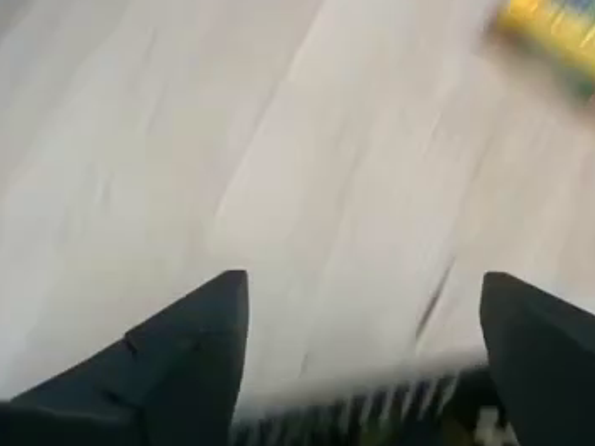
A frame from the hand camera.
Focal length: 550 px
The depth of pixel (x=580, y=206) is 8.8 inches.
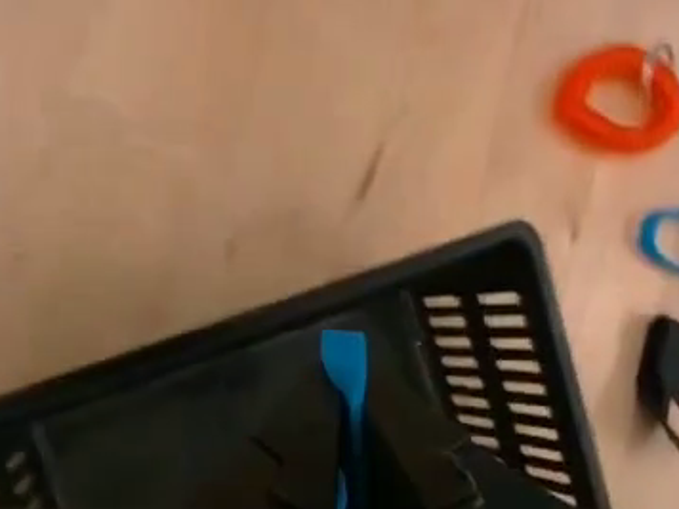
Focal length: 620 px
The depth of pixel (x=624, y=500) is 9.9 inches.
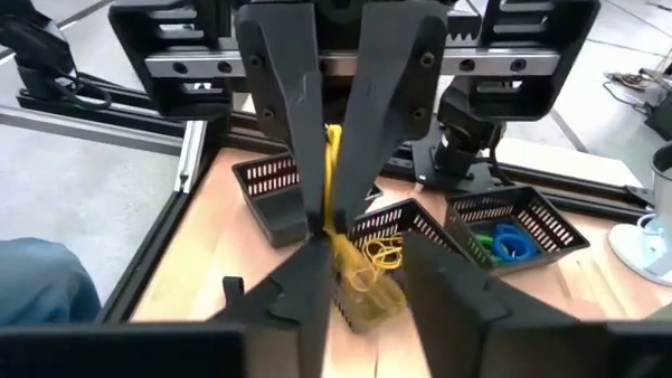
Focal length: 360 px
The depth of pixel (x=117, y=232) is 52.9 inches.
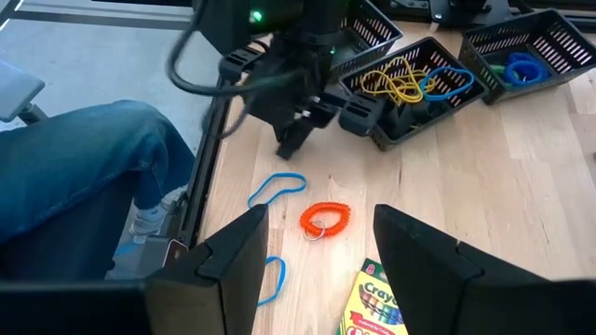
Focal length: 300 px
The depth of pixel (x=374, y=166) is 15.2 inches.
